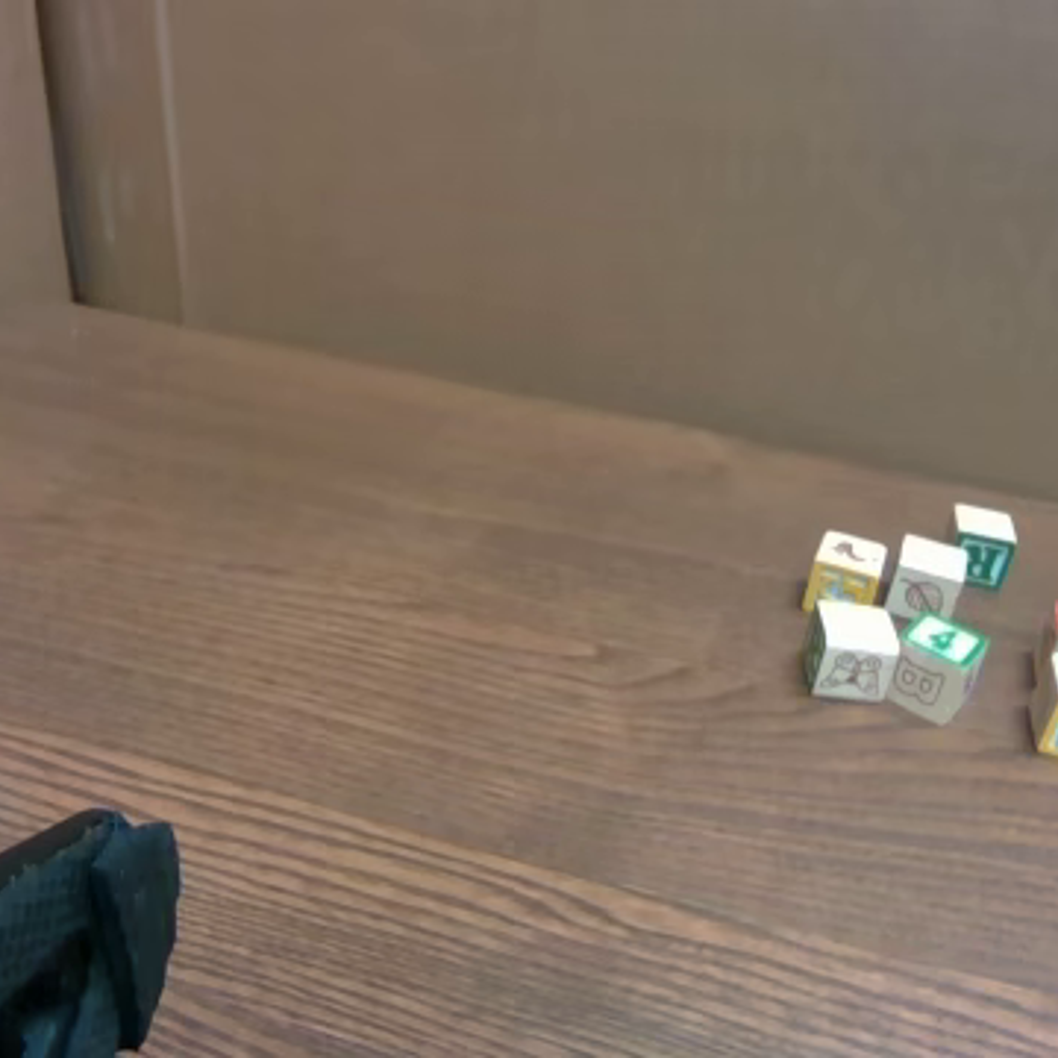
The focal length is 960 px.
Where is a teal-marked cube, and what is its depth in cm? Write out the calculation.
Position in the image: (983, 533)
Endpoints: (973, 582), (991, 511)
Span in pixels = sqrt((991 - 973)^2 + (582 - 511)^2) = 73 px
Physical span: about 3.8 cm
Distance = focal length * physical span / span in pixels = 960 * 3.8 / 73 = 50.0 cm
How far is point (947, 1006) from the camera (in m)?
0.279
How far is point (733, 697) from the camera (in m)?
0.392
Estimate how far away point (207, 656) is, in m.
0.374
